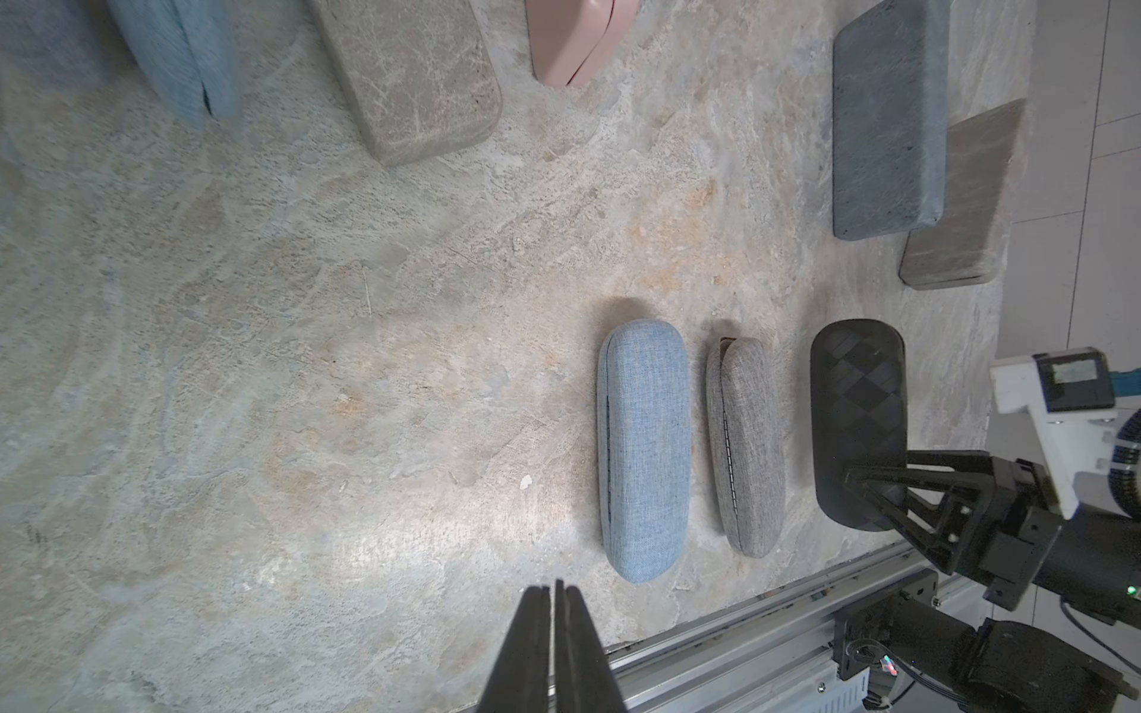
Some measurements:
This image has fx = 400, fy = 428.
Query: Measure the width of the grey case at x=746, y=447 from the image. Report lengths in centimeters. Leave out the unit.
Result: 5.5
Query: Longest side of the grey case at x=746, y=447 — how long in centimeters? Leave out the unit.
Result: 15.3
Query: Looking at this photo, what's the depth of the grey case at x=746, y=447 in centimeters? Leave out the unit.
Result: 27.7
